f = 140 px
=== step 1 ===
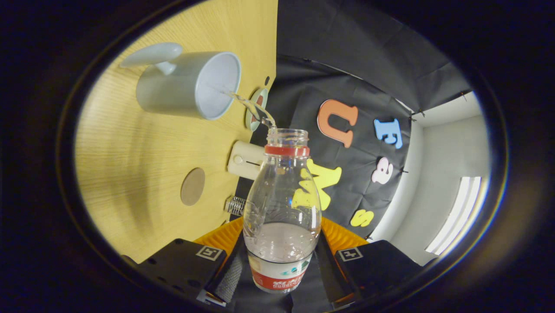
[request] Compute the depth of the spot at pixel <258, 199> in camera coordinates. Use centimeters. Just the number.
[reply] 9.3
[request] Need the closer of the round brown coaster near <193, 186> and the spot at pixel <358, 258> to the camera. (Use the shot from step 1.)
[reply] spot at pixel <358, 258>
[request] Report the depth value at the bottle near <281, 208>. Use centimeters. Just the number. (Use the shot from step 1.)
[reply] 8.7
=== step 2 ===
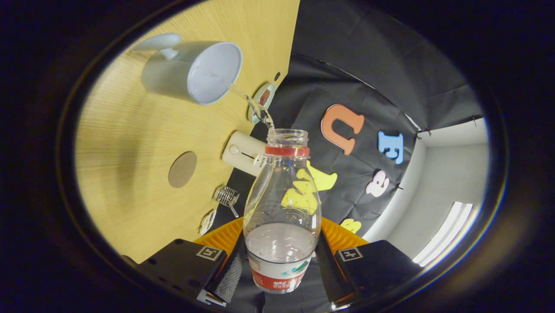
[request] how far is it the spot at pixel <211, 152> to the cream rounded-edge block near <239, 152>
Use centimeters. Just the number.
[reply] 8.5
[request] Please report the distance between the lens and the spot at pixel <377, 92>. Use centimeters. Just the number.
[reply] 78.8
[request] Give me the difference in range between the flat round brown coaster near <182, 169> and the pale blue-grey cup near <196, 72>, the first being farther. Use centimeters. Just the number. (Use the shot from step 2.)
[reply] 18.4
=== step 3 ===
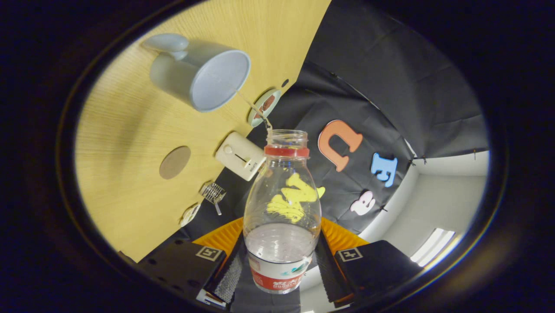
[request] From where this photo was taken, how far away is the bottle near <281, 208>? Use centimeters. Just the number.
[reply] 8.8
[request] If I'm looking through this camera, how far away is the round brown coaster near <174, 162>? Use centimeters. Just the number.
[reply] 23.0
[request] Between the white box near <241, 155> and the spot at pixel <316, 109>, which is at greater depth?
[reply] spot at pixel <316, 109>
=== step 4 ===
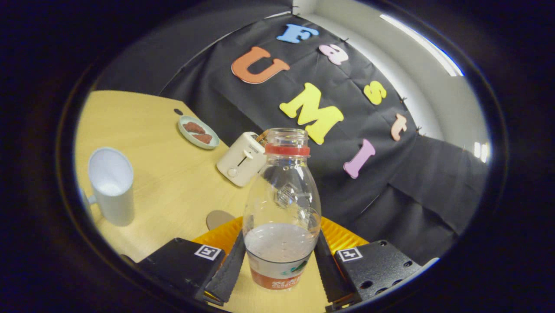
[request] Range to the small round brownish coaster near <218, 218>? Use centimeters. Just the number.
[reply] 23.5
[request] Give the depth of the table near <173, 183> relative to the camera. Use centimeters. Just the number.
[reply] 21.6
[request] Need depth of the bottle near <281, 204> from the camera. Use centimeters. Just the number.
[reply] 8.7
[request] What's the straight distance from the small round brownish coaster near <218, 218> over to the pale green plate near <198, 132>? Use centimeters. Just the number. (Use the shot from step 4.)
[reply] 40.1
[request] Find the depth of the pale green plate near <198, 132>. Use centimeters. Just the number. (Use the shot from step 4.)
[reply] 47.1
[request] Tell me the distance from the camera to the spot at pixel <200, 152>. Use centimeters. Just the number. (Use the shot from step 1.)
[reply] 24.9
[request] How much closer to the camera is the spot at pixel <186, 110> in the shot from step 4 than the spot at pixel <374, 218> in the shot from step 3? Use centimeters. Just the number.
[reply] 44.9
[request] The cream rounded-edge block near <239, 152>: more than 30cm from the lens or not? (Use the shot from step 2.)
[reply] Yes.
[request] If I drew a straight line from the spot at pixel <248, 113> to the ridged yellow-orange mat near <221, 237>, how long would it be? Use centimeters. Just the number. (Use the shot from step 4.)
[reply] 71.8
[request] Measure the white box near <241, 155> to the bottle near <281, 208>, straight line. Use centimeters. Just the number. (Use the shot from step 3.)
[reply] 36.2
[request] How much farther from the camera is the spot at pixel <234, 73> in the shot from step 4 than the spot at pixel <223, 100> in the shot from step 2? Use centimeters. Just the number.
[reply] 36.1
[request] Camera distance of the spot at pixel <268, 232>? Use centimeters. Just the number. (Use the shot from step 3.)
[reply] 8.6
